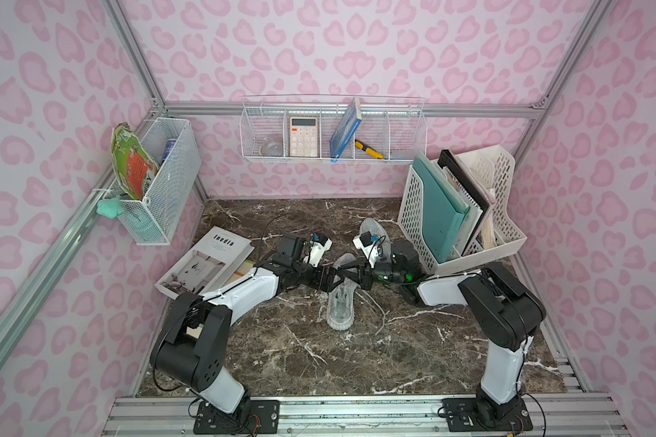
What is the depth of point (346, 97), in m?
0.960
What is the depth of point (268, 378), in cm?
81.2
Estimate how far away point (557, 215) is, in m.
0.953
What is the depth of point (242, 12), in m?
0.789
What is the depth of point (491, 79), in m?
0.920
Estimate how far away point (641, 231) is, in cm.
69.8
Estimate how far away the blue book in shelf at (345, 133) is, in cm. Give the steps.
Opposite edges: (330, 160), (360, 106)
Actual span ~ 19.3 cm
Apparent span = sqrt((360 - 330)**2 + (160 - 106)**2) = 62 px
Focal length ~ 310 px
Distance from the camera = focal length * actual span / apparent span = 310 * 19.3 / 62 = 96.5 cm
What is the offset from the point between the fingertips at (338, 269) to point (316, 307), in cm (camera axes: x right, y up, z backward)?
-6.7, -12.3, -6.1
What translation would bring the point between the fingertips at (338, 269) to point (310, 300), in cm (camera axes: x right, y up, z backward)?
-8.7, -10.8, -7.4
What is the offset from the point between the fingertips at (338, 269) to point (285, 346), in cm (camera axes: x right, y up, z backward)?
-15.0, -21.3, 1.5
